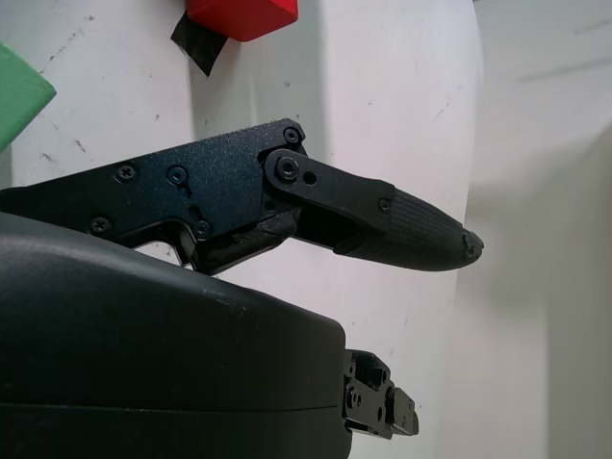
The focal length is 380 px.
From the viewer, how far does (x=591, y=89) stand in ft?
2.69

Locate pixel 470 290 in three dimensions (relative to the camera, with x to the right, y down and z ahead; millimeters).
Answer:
(341, 126, 775)

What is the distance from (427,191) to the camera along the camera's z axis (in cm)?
53.4

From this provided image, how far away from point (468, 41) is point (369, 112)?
446 millimetres

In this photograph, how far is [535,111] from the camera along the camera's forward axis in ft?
2.78

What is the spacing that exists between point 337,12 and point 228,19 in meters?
0.16

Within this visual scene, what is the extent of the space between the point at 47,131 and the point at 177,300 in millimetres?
150

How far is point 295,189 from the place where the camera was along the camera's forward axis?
0.09m

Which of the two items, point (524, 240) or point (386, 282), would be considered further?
point (524, 240)

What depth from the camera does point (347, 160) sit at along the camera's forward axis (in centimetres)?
36.7

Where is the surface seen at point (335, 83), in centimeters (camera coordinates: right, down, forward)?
(2.7, -13.5, 34.8)

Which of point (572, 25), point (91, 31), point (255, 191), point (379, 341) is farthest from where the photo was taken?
point (572, 25)

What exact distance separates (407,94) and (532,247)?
0.48 m

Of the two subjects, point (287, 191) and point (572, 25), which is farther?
point (572, 25)

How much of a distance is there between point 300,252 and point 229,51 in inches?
6.19

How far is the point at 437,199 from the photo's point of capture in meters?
0.57

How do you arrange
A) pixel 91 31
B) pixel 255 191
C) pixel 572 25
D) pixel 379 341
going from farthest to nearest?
pixel 572 25 → pixel 379 341 → pixel 91 31 → pixel 255 191

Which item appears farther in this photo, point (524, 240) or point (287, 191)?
point (524, 240)

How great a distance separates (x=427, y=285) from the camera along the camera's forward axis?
543 mm

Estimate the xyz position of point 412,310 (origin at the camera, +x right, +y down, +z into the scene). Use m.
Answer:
(0.142, 0.108, 0.500)

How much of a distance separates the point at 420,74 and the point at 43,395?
0.55 metres

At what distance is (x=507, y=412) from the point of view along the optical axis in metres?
0.67

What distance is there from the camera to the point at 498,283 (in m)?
0.76
